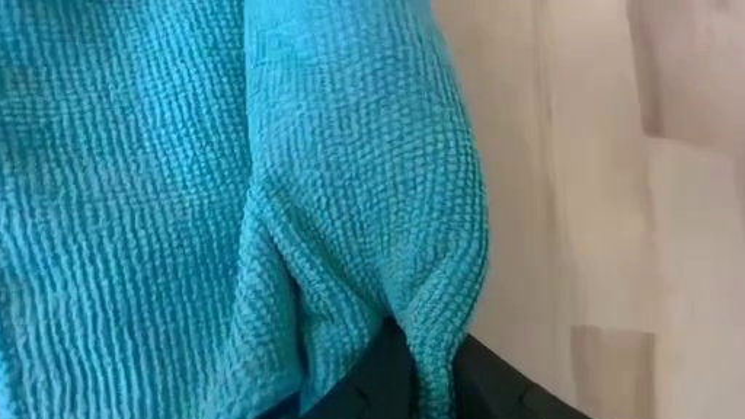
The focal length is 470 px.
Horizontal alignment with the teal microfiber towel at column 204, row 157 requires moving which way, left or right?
To reach the teal microfiber towel at column 204, row 157, the hand has to go left.

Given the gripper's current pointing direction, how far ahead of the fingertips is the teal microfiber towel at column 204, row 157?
Depth-wise, along the approach, the teal microfiber towel at column 204, row 157 lies in front of the fingers by 12 millimeters.

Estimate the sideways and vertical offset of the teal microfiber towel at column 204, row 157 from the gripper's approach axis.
To center the teal microfiber towel at column 204, row 157 on the tool axis, the gripper moves 52 millimeters to the left and 42 millimeters up.

